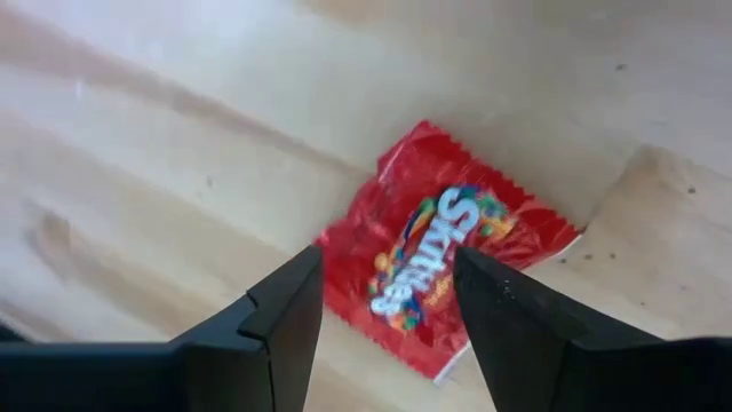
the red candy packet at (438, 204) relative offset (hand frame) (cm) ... 1 right, 1 up, 2 forward
